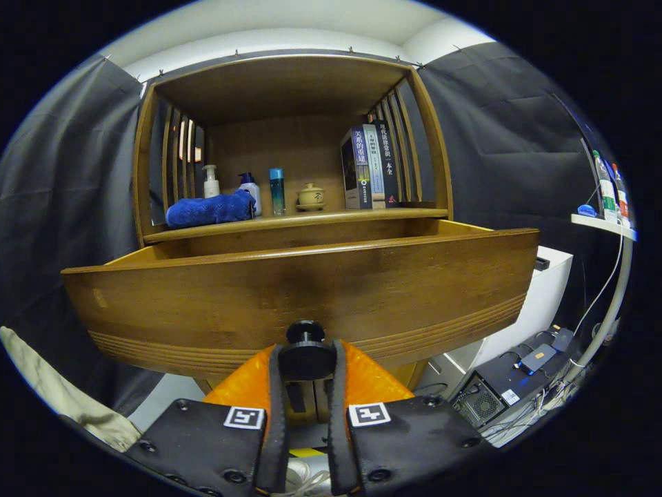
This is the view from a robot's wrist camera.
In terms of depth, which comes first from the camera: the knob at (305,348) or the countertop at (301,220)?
The knob
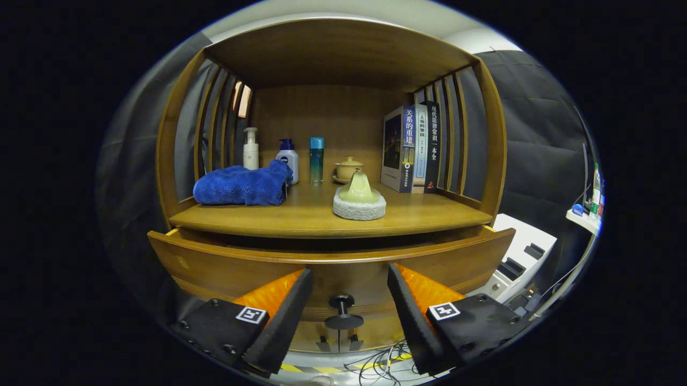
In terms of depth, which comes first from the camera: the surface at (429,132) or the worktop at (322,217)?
The worktop at (322,217)
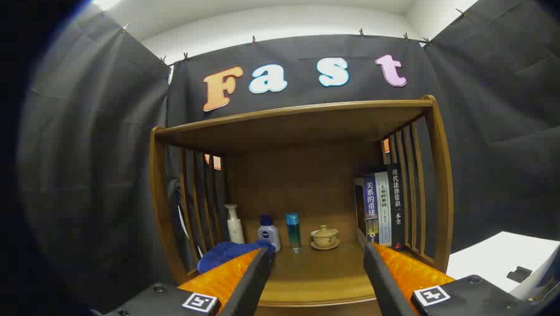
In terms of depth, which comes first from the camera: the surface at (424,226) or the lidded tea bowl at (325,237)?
The surface at (424,226)
